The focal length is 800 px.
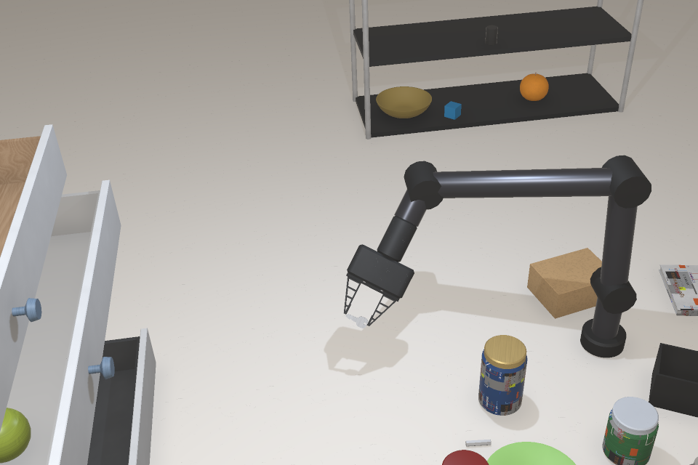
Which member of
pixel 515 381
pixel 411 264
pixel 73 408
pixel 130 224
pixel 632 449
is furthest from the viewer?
pixel 130 224

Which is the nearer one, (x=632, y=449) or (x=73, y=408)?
(x=73, y=408)

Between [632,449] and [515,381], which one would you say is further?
[515,381]

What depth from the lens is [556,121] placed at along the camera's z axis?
7.270 ft

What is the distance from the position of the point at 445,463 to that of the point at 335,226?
0.79 metres

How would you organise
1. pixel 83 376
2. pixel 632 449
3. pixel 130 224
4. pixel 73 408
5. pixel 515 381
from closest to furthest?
pixel 73 408 < pixel 83 376 < pixel 632 449 < pixel 515 381 < pixel 130 224

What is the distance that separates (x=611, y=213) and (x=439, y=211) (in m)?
0.61

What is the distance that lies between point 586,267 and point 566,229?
0.739ft

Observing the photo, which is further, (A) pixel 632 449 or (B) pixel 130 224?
(B) pixel 130 224

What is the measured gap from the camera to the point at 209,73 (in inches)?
100.61

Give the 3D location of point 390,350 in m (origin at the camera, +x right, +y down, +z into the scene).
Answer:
(0.079, 0.224, 1.516)

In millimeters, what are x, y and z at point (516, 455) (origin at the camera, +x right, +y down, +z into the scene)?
(272, 362, 1295)

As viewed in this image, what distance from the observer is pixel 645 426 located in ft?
4.03

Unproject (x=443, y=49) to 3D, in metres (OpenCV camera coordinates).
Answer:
(0.249, -0.479, 2.095)

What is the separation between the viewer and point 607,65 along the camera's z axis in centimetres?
249.9

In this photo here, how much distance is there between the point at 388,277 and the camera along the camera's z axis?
4.558 feet

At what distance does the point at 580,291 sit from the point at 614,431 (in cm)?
36.0

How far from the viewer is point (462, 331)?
5.088ft

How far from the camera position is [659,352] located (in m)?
1.38

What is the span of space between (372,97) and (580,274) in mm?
984

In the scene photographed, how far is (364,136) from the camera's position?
2.19m

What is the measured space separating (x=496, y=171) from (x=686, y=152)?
94.3 centimetres

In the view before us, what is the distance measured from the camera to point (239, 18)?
293.6cm
